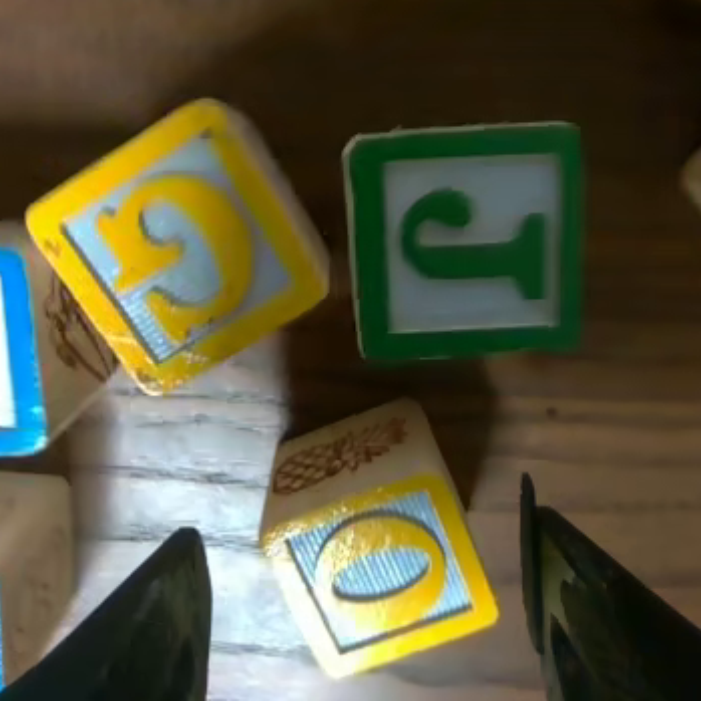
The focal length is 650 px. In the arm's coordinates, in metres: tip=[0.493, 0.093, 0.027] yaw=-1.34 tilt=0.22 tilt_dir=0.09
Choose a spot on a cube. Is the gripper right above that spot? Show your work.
Cube: pixel (366, 541)
Spot straight below the gripper: (347, 567)
Gap right in the image ≈ 0.003 m
Gap up in the image ≈ 0.004 m
Image right, in the arm's axes = (cos(yaw), sin(yaw)) = (cos(-1.34), sin(-1.34)) = (0.229, -0.973)
Image up, in the arm's axes = (-sin(yaw), cos(yaw)) = (0.973, 0.229)
Move = gap right · image right + gap up · image up = 0.003 · (0.229, -0.973) + 0.004 · (0.973, 0.229) = (0.005, -0.002) m
Target = tip + move = (0.493, 0.093) + (0.005, -0.002) = (0.498, 0.091) m
Length of the move = √(0.005² + (-0.002)²) = 0.005 m
Lined up (within 0.02 m)? 0.005 < 0.02, so yes
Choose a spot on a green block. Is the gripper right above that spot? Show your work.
Green block: pixel (464, 195)
Spot straight below the gripper: (347, 567)
Gap right in the image ≈ 0.015 m
Gap up in the image ≈ 0.054 m
Image right, in the arm's axes = (cos(yaw), sin(yaw)) = (cos(-1.34), sin(-1.34)) = (0.229, -0.973)
Image up, in the arm's axes = (-sin(yaw), cos(yaw)) = (0.973, 0.229)
Move = gap right · image right + gap up · image up = 0.015 · (0.229, -0.973) + 0.054 · (0.973, 0.229) = (0.056, -0.002) m
Target = tip + move = (0.493, 0.093) + (0.056, -0.002) = (0.549, 0.091) m
Length of the move = √(0.056² + (-0.002)²) = 0.056 m
Lined up (within 0.02 m)? 0.056 ≥ 0.02, so no
